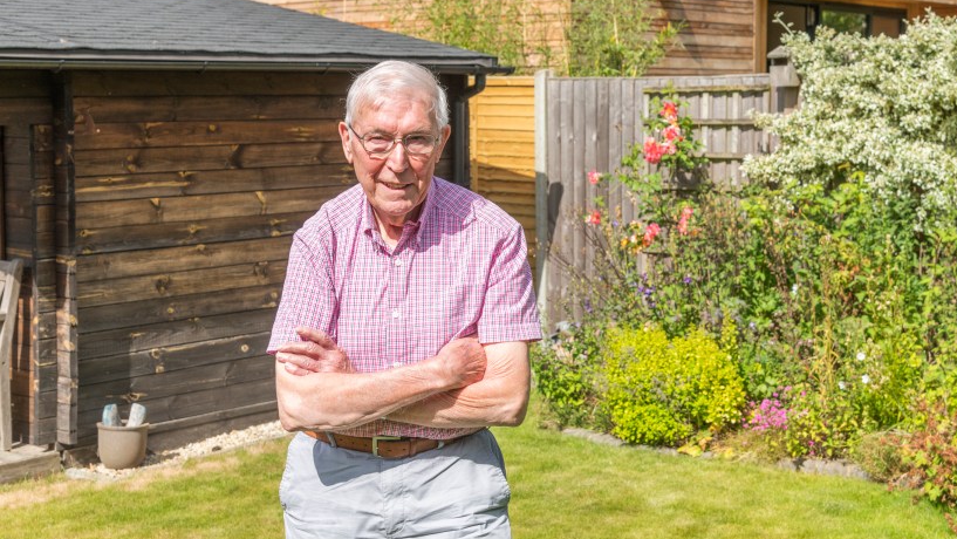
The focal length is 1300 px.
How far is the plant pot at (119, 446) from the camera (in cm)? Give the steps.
Opposite edges: (97, 446), (147, 446)
True size: about 28.4 cm
Apparent size = 147 - 97 = 50 px
Depth = focal length * true size / apparent size = 1300 * 28.4 / 50 = 738.4 cm
